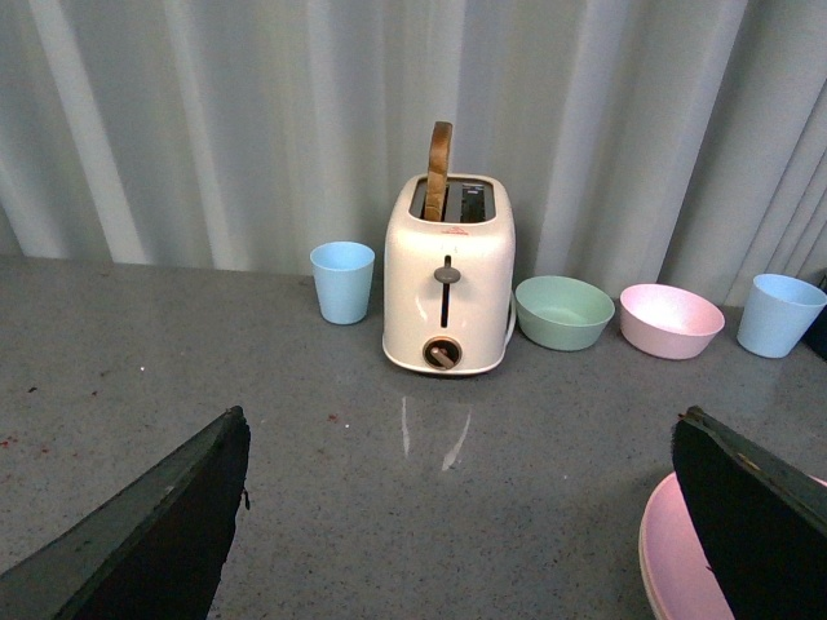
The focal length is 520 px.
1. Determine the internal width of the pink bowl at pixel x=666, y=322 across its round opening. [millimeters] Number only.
111
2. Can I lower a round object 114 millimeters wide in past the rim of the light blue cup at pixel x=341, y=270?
Nope
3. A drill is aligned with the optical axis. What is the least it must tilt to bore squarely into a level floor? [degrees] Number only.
60
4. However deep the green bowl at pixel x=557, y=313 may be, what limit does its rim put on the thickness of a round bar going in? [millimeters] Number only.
121
